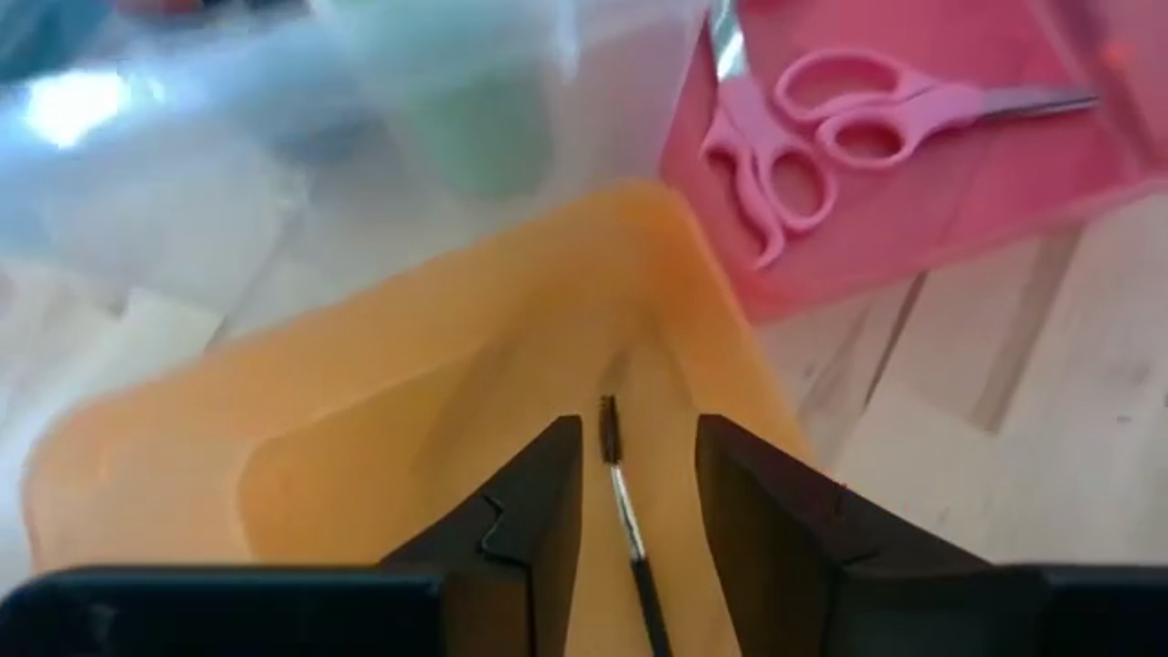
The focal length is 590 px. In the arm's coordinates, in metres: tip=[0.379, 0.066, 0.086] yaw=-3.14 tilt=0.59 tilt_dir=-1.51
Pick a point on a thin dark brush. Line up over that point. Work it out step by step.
Thin dark brush: pixel (623, 508)
Spot straight below the gripper: (630, 458)
Error right in the image ~ -0.002 m
Error up in the image ~ -0.017 m
Image right, in the arm's axes = (cos(yaw), sin(yaw)) = (cos(-3.14), sin(-3.14)) = (-1.000, -0.002)
Image up, in the arm's axes = (-sin(yaw), cos(yaw)) = (0.002, -1.000)
Move = error right * image right + error up * image up = -0.002 * (-1.000, -0.002) + (-0.017) * (0.002, -1.000) = (0.002, 0.017) m
New position = tip + move = (0.379, 0.066) + (0.002, 0.017) = (0.381, 0.083) m
Distance to move = sqrt(0.002**2 + 0.017**2) = 0.017 m
Lined up already (within 0.02 m)? 0.017 < 0.02, so yes
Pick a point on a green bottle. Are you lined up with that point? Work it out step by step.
Green bottle: pixel (464, 110)
Spot straight below the gripper: (630, 458)
Error right in the image ~ -0.066 m
Error up in the image ~ 0.140 m
Image right, in the arm's axes = (cos(yaw), sin(yaw)) = (cos(-3.14), sin(-3.14)) = (-1.000, -0.002)
Image up, in the arm's axes = (-sin(yaw), cos(yaw)) = (0.002, -1.000)
Move = error right * image right + error up * image up = -0.066 * (-1.000, -0.002) + 0.140 * (0.002, -1.000) = (0.066, -0.140) m
New position = tip + move = (0.379, 0.066) + (0.066, -0.140) = (0.445, -0.074) m
Distance to move = sqrt(0.066**2 + (-0.140)**2) = 0.155 m
Lined up (within 0.02 m)? 0.155 >= 0.02, so no
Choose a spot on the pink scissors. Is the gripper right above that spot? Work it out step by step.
Pink scissors: pixel (873, 125)
Spot straight below the gripper: (630, 458)
Error right in the image ~ 0.094 m
Error up in the image ~ 0.123 m
Image right, in the arm's axes = (cos(yaw), sin(yaw)) = (cos(-3.14), sin(-3.14)) = (-1.000, -0.002)
Image up, in the arm's axes = (-sin(yaw), cos(yaw)) = (0.002, -1.000)
Move = error right * image right + error up * image up = 0.094 * (-1.000, -0.002) + 0.123 * (0.002, -1.000) = (-0.094, -0.123) m
New position = tip + move = (0.379, 0.066) + (-0.094, -0.123) = (0.285, -0.057) m
Distance to move = sqrt((-0.094)**2 + (-0.123)**2) = 0.155 m
Lined up (within 0.02 m)? 0.155 >= 0.02, so no
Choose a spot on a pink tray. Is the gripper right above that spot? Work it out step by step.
Pink tray: pixel (1022, 165)
Spot straight below the gripper: (630, 458)
Error right in the image ~ 0.152 m
Error up in the image ~ 0.109 m
Image right, in the arm's axes = (cos(yaw), sin(yaw)) = (cos(-3.14), sin(-3.14)) = (-1.000, -0.002)
Image up, in the arm's axes = (-sin(yaw), cos(yaw)) = (0.002, -1.000)
Move = error right * image right + error up * image up = 0.152 * (-1.000, -0.002) + 0.109 * (0.002, -1.000) = (-0.152, -0.109) m
New position = tip + move = (0.379, 0.066) + (-0.152, -0.109) = (0.227, -0.043) m
Distance to move = sqrt((-0.152)**2 + (-0.109)**2) = 0.187 m
Lined up (within 0.02 m)? 0.187 >= 0.02, so no
